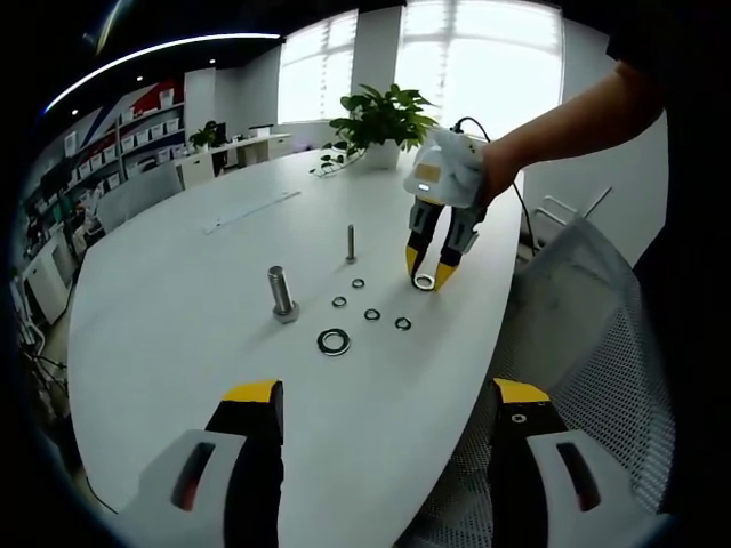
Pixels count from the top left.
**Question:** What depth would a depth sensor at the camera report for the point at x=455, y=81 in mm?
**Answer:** 1837

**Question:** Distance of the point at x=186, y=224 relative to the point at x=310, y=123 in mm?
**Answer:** 3454

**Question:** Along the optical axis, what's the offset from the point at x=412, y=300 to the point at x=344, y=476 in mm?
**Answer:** -167

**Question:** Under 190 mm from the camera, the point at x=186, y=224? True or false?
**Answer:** false

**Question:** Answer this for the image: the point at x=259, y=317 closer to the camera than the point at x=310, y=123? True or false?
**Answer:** true

